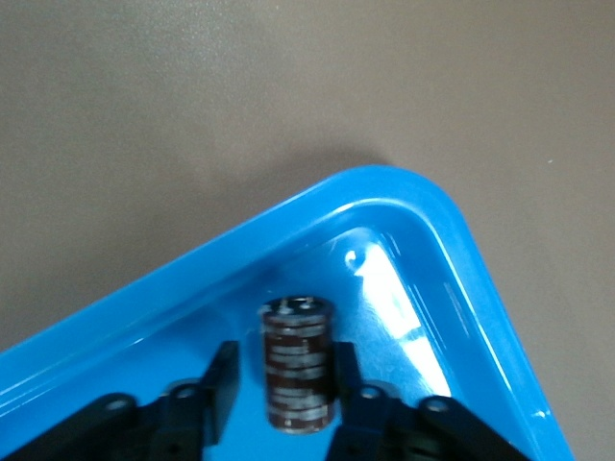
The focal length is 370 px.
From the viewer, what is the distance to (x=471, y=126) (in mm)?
158

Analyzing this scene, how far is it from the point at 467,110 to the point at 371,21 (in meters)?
0.05

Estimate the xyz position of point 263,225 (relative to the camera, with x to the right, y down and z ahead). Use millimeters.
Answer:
(-15, -3, 123)

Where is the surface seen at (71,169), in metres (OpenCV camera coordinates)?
(-0.096, -0.026, 0.148)

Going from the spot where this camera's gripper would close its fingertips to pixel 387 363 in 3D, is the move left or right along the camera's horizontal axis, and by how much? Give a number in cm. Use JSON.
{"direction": "right", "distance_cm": 4.5}

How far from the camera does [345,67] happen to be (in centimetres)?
15.1

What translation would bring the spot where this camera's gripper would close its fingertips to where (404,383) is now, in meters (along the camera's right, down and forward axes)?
(0.053, 0.005, 0.004)

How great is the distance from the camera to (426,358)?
0.17 meters

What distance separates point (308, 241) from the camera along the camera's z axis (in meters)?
0.14

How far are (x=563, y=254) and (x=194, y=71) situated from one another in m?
0.18

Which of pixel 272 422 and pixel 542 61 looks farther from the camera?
pixel 542 61

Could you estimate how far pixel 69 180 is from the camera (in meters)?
0.15

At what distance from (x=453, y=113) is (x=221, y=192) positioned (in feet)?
0.34

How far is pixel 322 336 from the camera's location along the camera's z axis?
0.13m

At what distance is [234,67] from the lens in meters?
0.15

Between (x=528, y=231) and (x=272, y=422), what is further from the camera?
(x=528, y=231)

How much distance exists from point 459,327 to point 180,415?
0.11 meters

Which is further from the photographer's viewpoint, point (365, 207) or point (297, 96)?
point (297, 96)

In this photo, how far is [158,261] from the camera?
0.15m

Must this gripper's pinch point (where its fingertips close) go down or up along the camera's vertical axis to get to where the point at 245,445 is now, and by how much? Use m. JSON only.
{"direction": "down", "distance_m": 0.033}

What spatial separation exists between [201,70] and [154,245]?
0.07 m

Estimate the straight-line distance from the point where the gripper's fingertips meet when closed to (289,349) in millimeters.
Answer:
42

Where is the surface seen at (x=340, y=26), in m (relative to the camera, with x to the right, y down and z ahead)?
(0.012, -0.084, 0.149)

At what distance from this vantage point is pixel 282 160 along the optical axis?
0.15 metres

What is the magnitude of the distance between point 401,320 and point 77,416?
122 millimetres
